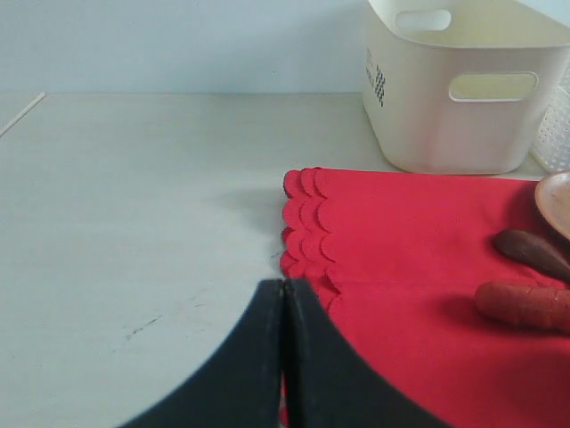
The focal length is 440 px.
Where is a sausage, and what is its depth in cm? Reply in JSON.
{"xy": [541, 308], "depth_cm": 29.9}
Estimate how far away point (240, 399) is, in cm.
6.5
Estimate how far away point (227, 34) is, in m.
0.62
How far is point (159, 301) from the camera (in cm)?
34.1
